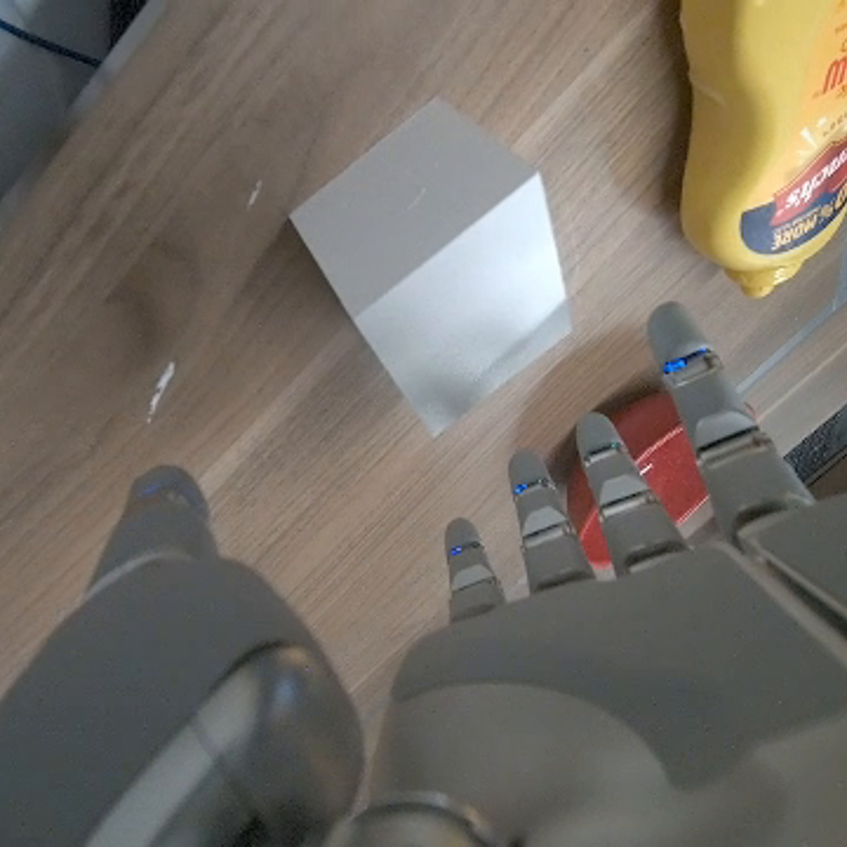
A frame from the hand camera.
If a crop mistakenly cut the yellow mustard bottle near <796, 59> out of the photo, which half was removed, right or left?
right
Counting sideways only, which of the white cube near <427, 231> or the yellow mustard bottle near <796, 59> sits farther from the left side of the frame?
the yellow mustard bottle
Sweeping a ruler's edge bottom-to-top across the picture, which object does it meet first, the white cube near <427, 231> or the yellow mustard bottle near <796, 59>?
the white cube
